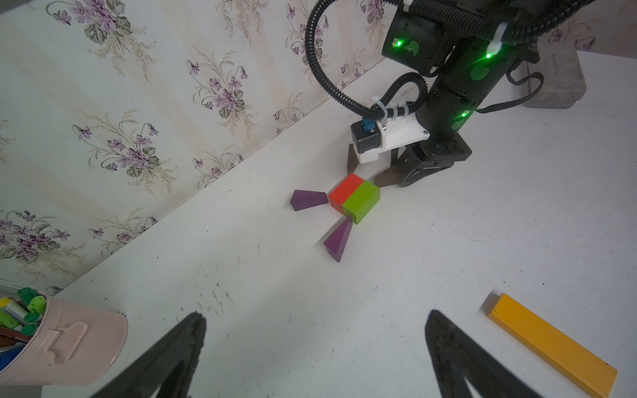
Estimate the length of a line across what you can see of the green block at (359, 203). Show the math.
True size ~ 6.4 cm
Edges: (349, 215), (375, 185)
Size in pixels = sqrt((375 - 349)**2 + (215 - 185)**2) = 40 px
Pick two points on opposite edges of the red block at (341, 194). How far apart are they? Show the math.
True size ~ 6.4 cm
Edges: (333, 207), (355, 174)
Size in pixels = sqrt((355 - 333)**2 + (207 - 174)**2) = 40 px
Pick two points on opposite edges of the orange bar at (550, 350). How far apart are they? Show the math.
True size ~ 3.1 cm
Edges: (544, 360), (563, 333)
Size in pixels = sqrt((563 - 544)**2 + (360 - 333)**2) = 33 px
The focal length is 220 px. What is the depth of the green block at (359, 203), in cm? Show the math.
Depth = focal length * true size / size in pixels = 220 * 6.4 / 40 = 35.2 cm
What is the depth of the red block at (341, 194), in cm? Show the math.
Depth = focal length * true size / size in pixels = 220 * 6.4 / 40 = 35.2 cm
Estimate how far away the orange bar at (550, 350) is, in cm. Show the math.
Depth = focal length * true size / size in pixels = 220 * 3.1 / 33 = 20.7 cm
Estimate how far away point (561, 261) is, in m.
0.265
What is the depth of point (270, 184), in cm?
46.3
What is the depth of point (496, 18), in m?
0.184
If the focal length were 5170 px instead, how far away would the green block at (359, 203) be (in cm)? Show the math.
Depth = focal length * true size / size in pixels = 5170 * 6.4 / 40 = 827.2 cm
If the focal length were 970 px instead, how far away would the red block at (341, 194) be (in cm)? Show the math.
Depth = focal length * true size / size in pixels = 970 * 6.4 / 40 = 155.2 cm
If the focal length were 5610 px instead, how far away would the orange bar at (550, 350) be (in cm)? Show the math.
Depth = focal length * true size / size in pixels = 5610 * 3.1 / 33 = 527.0 cm
